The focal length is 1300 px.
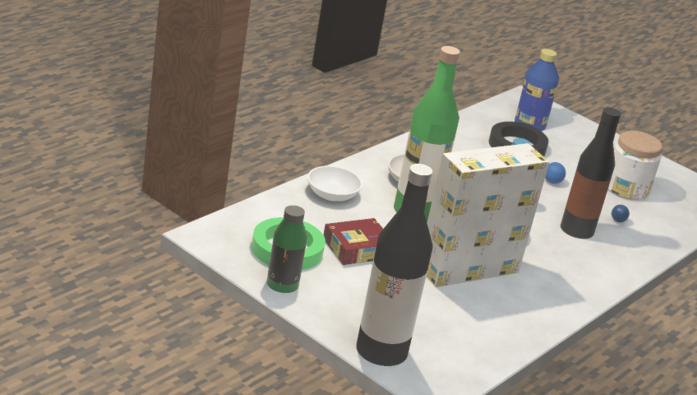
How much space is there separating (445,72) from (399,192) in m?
0.23

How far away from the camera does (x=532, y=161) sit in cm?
197.8

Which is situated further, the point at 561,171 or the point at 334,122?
the point at 334,122

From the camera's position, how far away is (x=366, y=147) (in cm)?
395.7

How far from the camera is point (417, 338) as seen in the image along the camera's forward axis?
1898 mm

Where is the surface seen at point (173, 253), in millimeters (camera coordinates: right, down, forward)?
(-274, 88, 2022)

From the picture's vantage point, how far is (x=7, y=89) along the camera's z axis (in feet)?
12.82

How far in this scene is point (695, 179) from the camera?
2475mm

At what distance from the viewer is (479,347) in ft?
6.25

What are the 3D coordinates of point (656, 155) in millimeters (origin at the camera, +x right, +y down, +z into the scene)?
(552, -76, 2325)

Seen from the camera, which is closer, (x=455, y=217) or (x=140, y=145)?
(x=455, y=217)

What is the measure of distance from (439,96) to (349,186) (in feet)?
0.82

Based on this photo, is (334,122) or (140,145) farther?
(334,122)

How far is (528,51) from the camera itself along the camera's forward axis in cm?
479.7

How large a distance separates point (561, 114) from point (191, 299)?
3.460ft

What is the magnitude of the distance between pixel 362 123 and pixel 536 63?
1626mm

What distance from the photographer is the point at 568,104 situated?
445.4cm
